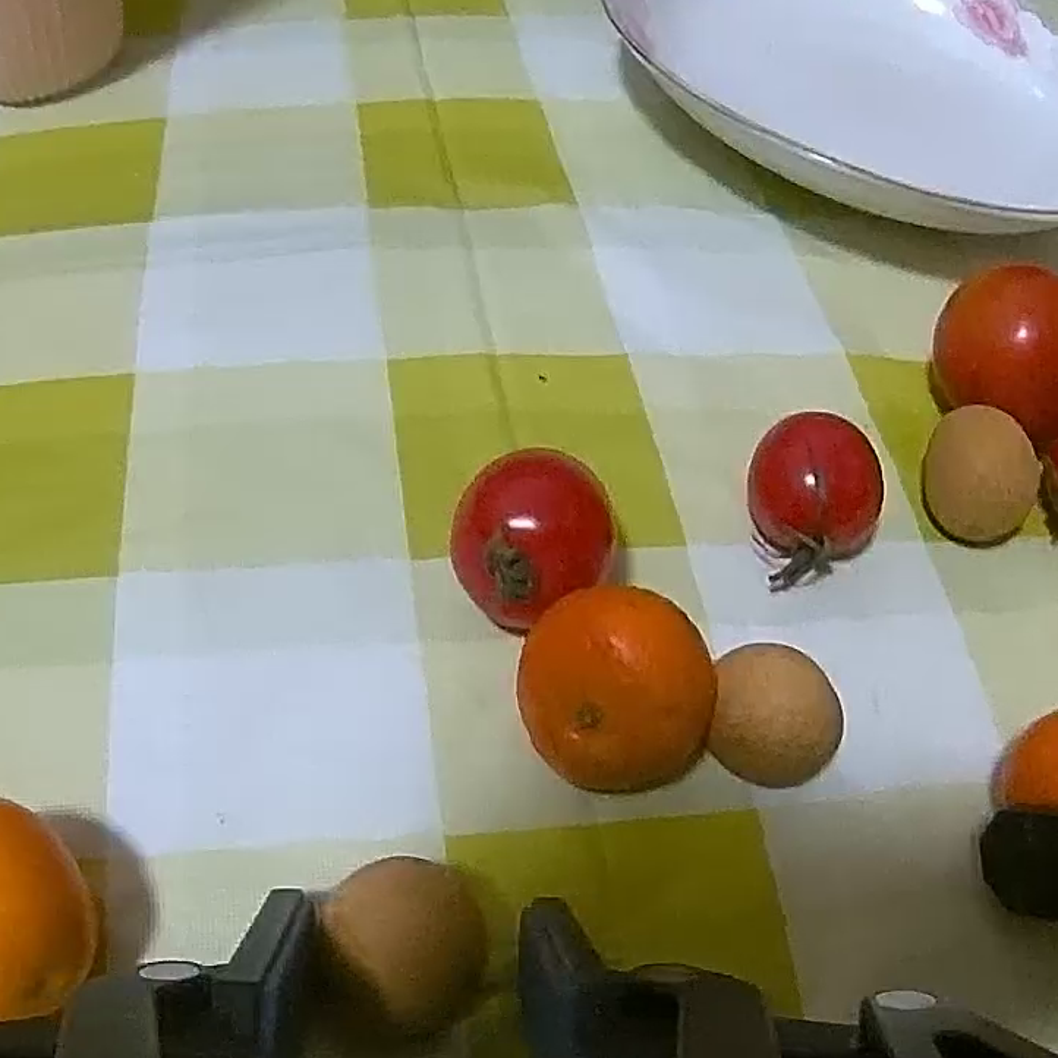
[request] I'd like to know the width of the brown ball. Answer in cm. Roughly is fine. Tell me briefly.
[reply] Looks like 2 cm.
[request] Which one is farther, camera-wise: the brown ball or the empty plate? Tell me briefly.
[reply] The more distant is the empty plate.
